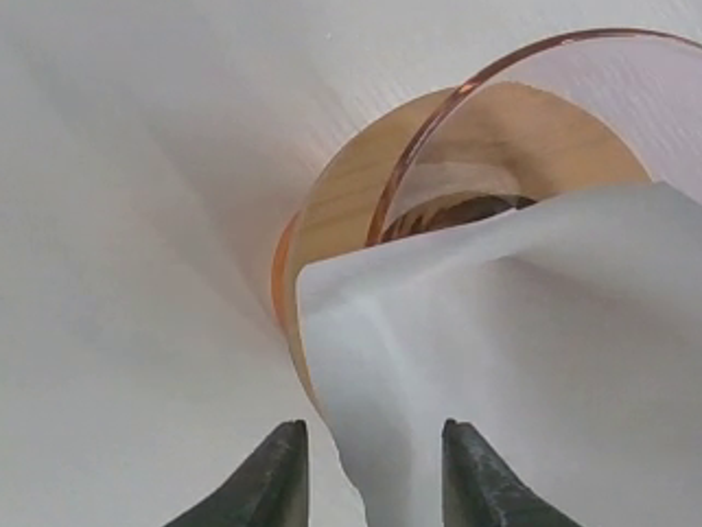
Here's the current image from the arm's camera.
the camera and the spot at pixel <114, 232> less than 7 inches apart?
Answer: No
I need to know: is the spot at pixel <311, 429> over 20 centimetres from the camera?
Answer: Yes
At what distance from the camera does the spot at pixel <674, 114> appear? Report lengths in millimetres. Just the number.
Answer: 198
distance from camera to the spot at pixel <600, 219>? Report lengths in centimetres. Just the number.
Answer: 16.5
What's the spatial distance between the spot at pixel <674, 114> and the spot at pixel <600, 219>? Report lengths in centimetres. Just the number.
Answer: 5.0
